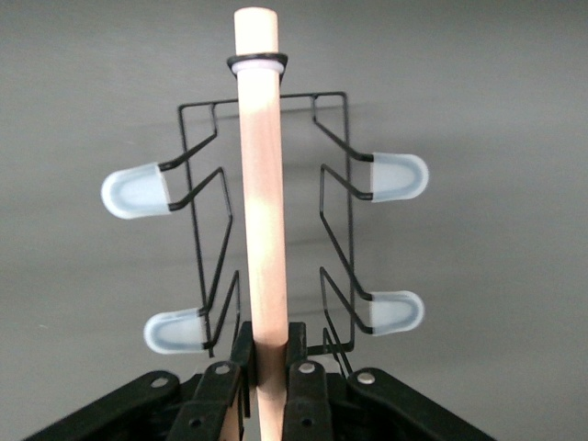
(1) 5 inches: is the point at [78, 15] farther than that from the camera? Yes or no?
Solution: yes
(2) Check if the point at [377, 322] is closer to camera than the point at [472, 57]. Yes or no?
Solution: yes
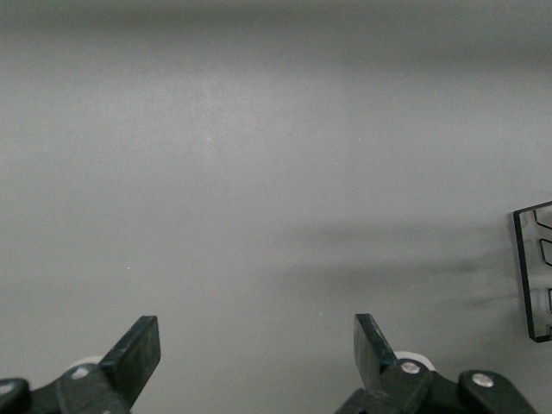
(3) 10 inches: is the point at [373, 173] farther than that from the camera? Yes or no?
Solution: yes
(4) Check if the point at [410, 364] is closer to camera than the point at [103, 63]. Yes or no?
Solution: yes
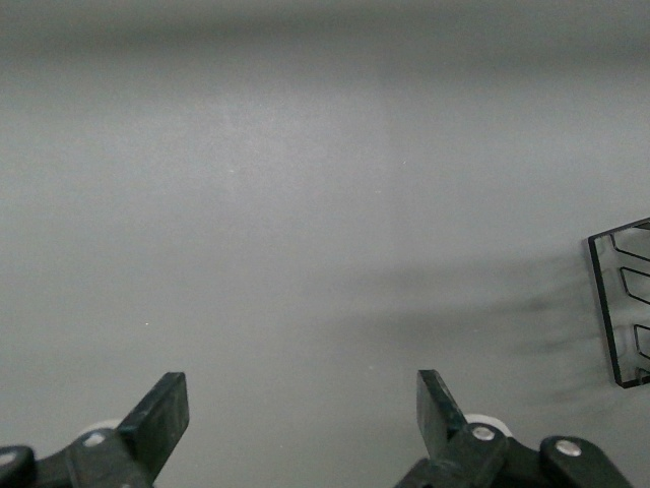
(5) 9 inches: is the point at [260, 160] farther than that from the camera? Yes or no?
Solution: yes
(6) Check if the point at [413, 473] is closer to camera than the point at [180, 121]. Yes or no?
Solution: yes
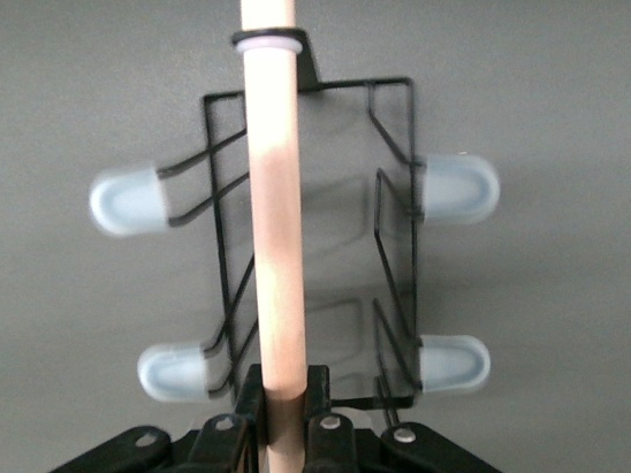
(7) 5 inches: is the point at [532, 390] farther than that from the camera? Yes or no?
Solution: yes
